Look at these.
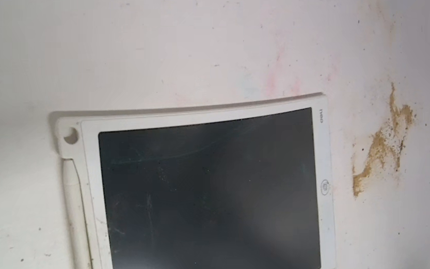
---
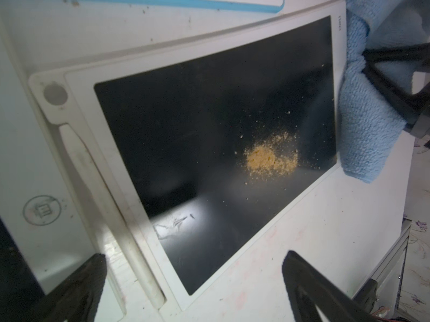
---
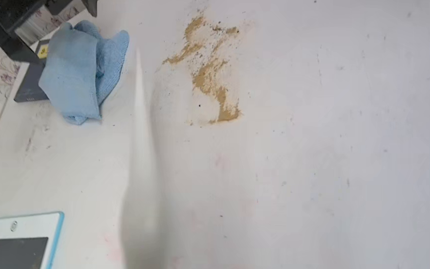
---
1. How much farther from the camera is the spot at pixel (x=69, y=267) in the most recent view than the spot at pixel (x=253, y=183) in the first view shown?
0.046 metres.
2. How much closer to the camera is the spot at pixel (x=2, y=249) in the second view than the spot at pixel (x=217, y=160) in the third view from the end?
0.178 metres.
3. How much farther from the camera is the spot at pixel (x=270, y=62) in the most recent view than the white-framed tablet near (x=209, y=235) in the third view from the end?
0.088 metres.
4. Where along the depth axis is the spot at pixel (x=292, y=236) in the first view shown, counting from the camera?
0.304 metres.
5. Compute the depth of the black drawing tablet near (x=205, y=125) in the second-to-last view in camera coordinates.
0.119 metres.
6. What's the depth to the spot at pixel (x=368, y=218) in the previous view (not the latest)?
0.333 metres.
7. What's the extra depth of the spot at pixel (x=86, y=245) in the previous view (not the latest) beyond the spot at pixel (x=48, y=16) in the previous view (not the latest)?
0.023 metres.
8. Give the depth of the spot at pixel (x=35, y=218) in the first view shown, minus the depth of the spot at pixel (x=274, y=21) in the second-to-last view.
0.022 metres.
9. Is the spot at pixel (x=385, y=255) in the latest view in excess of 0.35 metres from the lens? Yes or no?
No.
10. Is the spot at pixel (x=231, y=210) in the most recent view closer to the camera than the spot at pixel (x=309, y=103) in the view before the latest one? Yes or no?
No.
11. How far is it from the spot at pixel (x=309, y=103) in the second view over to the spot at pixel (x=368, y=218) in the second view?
0.265 metres.
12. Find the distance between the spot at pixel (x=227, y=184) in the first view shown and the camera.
0.254 metres.
